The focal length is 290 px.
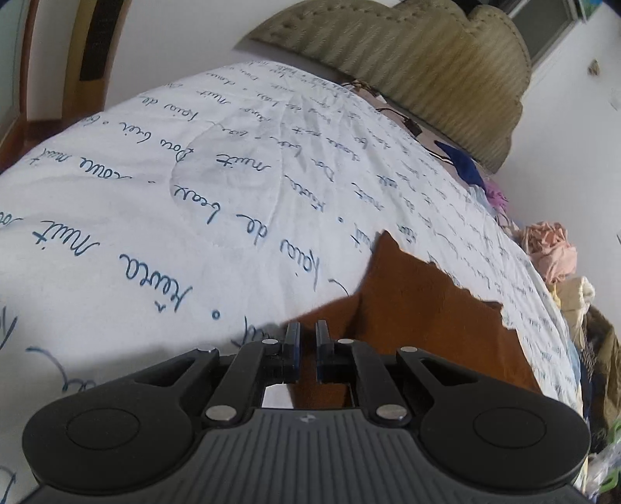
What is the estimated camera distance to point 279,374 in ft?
0.32

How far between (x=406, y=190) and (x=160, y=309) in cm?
35.3

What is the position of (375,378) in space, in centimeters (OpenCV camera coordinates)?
(1.8, 3.3, 7.5)

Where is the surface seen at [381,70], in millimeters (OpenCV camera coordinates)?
(277, -714, 926)

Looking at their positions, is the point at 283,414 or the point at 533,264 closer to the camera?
the point at 283,414

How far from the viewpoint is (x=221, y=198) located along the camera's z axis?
0.19 m

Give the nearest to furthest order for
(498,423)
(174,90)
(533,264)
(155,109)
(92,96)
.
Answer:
(498,423) < (155,109) < (174,90) < (92,96) < (533,264)

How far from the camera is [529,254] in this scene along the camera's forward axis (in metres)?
0.96

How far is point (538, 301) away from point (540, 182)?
1.71m

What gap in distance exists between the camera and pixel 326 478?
4.2 centimetres

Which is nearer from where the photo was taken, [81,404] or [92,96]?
[81,404]

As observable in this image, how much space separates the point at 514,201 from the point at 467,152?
67.2 centimetres

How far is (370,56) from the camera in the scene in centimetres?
86.0

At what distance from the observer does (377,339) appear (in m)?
0.20

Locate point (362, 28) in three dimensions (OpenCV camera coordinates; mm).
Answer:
(180, -770, 746)

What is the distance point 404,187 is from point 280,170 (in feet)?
0.72

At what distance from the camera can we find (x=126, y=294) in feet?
0.40

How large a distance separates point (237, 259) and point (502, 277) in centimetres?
52.4

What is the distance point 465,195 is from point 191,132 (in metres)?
0.54

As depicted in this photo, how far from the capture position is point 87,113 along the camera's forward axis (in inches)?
19.39

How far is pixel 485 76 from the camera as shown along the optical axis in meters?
1.05

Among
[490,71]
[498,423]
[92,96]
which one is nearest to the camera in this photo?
[498,423]

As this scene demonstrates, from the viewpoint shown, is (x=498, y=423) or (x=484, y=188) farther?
(x=484, y=188)
